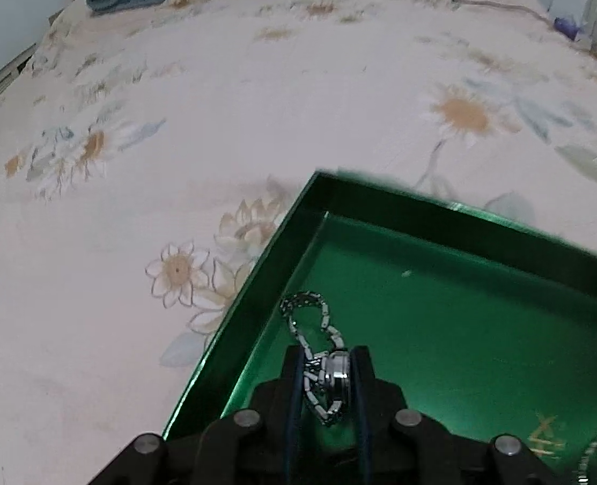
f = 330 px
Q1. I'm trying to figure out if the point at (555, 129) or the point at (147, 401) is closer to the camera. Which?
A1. the point at (147, 401)

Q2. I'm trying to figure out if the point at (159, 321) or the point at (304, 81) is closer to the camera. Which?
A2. the point at (159, 321)

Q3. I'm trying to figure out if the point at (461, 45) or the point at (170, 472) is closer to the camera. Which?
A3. the point at (170, 472)

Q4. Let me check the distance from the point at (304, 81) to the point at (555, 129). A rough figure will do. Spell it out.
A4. two hundred fifty-one millimetres

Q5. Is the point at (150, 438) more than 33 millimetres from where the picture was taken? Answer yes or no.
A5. yes

